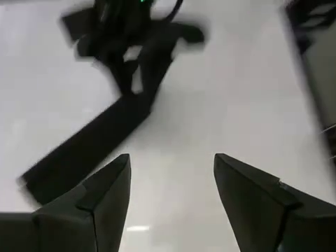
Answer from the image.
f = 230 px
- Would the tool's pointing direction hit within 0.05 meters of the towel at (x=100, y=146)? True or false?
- False
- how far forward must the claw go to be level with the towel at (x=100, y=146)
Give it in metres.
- 0.234 meters
